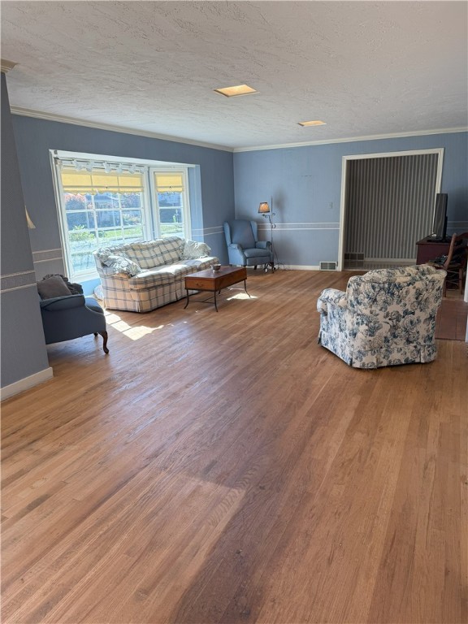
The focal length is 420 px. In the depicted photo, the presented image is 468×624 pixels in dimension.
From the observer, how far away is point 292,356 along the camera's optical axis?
13.7 ft

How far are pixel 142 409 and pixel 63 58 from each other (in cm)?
265

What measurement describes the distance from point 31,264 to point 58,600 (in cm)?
265

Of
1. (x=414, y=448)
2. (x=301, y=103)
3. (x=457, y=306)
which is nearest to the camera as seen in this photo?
(x=414, y=448)

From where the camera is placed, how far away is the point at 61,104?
14.7ft

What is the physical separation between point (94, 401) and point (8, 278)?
120cm

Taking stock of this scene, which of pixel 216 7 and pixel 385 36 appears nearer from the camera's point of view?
pixel 216 7

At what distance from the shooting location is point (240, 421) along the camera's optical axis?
2.97 meters

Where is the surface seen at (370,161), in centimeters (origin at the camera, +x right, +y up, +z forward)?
(315, 347, 966)

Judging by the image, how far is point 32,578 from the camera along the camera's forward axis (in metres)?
1.77

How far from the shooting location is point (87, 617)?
159 cm

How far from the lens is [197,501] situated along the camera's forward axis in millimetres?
2193

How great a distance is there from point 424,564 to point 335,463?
0.75 metres

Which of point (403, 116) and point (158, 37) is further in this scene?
point (403, 116)

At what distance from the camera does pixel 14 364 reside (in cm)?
347

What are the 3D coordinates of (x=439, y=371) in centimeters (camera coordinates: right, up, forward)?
(182, -53, 370)

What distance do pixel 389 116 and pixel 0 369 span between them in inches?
222

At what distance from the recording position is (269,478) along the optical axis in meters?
2.35

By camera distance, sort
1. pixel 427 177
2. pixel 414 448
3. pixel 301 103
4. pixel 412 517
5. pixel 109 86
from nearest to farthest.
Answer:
pixel 412 517, pixel 414 448, pixel 109 86, pixel 301 103, pixel 427 177

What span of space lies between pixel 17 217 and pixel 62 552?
2.57 meters

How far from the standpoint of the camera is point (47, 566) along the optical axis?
183 centimetres

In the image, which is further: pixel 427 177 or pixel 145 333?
pixel 427 177

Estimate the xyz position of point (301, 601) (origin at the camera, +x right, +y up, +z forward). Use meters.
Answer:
(0.26, -1.12, 1.62)
